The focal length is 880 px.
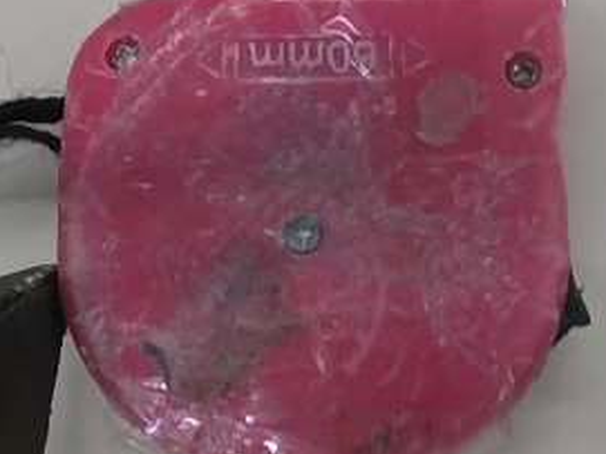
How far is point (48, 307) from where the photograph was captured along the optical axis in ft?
0.307

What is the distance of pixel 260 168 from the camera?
0.299 ft

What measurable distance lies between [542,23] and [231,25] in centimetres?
3.4

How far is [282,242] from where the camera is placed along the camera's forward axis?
90 mm

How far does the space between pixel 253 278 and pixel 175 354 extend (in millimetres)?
12

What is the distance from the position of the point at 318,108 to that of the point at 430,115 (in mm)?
12

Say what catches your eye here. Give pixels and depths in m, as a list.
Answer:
- tape measure [314,247]: 0.090 m

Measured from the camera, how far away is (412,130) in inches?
3.69

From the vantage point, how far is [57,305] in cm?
9.6

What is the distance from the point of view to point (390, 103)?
94 mm

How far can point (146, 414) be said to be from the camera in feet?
0.306

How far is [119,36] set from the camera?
3.77 inches

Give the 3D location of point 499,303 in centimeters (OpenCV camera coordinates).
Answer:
(2.0, 0.8, 9.3)

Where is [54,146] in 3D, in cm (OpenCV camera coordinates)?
(-3.2, -1.1, 11.4)

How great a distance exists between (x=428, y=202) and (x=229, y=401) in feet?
0.096
